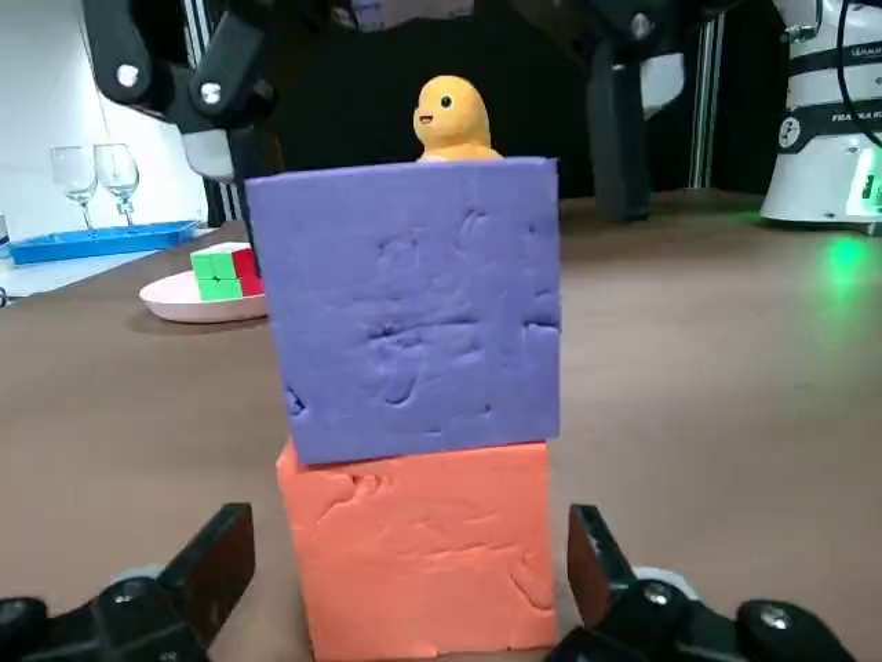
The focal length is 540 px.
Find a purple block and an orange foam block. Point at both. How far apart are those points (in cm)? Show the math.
Purple block: pixel (411, 275), depth ≈ 10.8 cm
Orange foam block: pixel (423, 557), depth ≈ 12.6 cm
Difference across the image ≈ 6.5 cm
Depth difference = 12.6 - 10.8 = 1.8 cm
Straight-line distance = sqrt(difference across the image^2 + depth difference^2) = sqrt(6.5^2 + 1.8^2) = 6.7 cm
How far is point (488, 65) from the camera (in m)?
1.23
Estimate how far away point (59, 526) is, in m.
0.20
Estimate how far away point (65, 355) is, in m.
0.40
